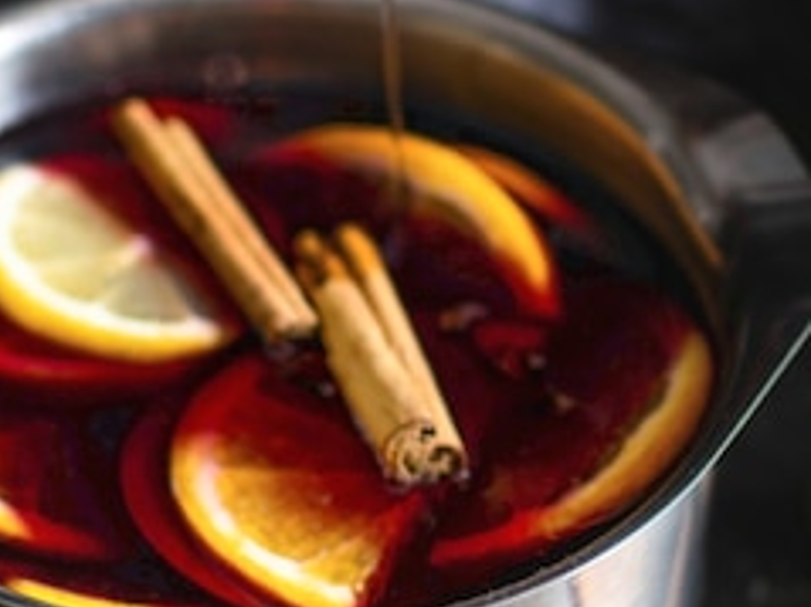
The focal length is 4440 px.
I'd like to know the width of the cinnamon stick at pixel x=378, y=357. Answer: 16 millimetres
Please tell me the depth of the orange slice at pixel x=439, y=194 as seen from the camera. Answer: 859 millimetres
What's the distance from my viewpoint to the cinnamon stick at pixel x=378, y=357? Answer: 809 millimetres
